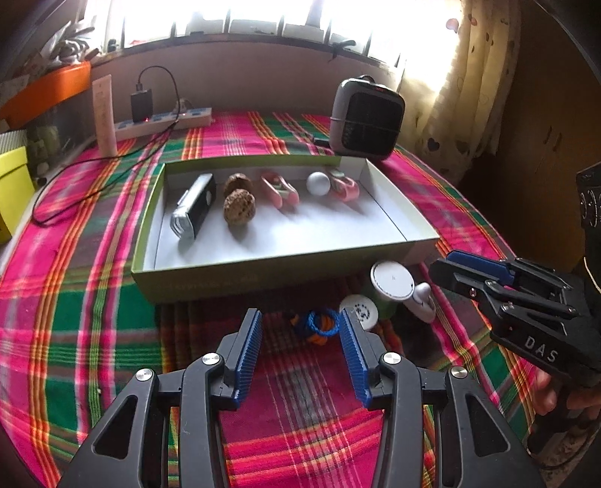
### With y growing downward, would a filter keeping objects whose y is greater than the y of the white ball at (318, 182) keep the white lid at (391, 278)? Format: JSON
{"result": "yes"}

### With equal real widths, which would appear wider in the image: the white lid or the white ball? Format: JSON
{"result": "the white lid"}

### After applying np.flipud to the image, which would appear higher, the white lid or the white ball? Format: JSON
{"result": "the white lid"}

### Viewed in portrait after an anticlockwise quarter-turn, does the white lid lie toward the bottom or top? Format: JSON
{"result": "top"}

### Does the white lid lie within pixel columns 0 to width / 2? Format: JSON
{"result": "no"}

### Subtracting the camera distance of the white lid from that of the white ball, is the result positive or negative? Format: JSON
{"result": "positive"}

